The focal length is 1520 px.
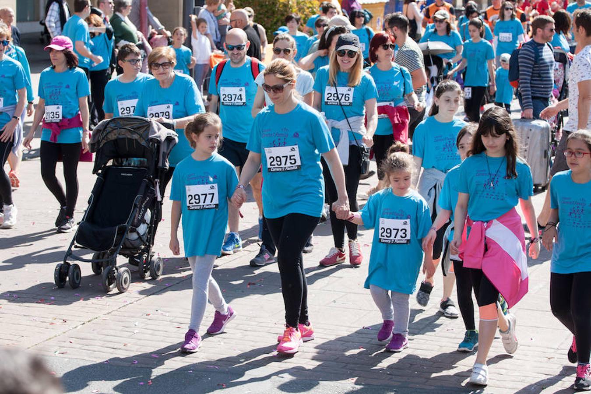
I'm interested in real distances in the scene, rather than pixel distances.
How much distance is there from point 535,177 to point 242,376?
10059mm

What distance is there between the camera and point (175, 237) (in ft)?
32.3

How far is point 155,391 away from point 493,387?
6.01 feet

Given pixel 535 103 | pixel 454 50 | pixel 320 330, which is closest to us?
pixel 320 330

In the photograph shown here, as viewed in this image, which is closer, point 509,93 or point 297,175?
point 297,175

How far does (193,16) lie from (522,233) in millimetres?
19808

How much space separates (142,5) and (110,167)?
17.6 metres

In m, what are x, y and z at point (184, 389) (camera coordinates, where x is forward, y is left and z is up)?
(8.24, 0.60, -1.04)

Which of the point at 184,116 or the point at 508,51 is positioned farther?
the point at 508,51

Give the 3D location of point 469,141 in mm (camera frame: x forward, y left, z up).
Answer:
(9644, -1099, 354)

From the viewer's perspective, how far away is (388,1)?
137 feet

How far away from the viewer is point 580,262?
819cm

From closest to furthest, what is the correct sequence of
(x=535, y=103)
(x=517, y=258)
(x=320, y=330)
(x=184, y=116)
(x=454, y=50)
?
(x=517, y=258) → (x=320, y=330) → (x=184, y=116) → (x=535, y=103) → (x=454, y=50)

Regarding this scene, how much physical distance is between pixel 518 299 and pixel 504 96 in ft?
58.5

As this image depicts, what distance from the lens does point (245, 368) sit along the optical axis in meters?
8.82

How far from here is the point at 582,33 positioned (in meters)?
11.9

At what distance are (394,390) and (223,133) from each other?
6073 millimetres

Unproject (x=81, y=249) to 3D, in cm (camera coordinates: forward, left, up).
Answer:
(1397, 196, -48)

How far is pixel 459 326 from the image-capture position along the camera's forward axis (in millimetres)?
10241

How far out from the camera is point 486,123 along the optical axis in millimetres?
8198

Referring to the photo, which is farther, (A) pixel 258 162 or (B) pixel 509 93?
(B) pixel 509 93

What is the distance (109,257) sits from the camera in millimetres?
11668

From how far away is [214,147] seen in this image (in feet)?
31.9
